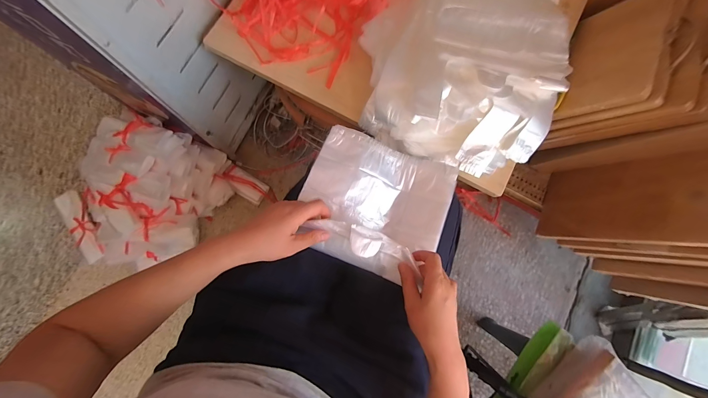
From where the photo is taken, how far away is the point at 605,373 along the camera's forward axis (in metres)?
0.484

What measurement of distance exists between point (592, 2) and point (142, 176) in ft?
3.749

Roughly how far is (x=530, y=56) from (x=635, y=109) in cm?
20.4

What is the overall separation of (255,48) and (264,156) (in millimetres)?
411

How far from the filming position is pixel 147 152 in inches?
30.02

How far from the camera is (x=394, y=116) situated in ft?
1.691

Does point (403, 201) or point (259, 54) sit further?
point (259, 54)

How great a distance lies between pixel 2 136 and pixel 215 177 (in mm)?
692

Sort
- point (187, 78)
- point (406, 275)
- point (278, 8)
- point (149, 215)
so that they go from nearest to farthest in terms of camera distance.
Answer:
point (406, 275) → point (278, 8) → point (187, 78) → point (149, 215)

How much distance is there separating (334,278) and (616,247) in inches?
23.29

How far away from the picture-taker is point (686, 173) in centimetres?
57.5

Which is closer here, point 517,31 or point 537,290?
point 517,31

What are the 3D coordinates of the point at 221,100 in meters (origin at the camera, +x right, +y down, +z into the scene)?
(-0.354, -0.264, 0.801)

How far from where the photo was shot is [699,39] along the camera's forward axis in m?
0.491

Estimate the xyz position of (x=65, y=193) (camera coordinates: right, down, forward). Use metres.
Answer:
(-0.875, -0.018, 0.910)

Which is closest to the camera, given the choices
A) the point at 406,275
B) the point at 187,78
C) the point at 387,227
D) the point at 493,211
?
the point at 406,275

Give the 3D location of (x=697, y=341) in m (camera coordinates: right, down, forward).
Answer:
(1.011, 0.421, 0.884)

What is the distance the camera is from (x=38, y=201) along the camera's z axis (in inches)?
36.46

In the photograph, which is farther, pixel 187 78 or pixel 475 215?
pixel 475 215

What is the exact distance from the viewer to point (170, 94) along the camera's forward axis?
627mm

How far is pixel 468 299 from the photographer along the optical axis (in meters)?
0.889

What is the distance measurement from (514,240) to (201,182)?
0.955 meters

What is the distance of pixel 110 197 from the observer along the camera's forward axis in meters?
0.818
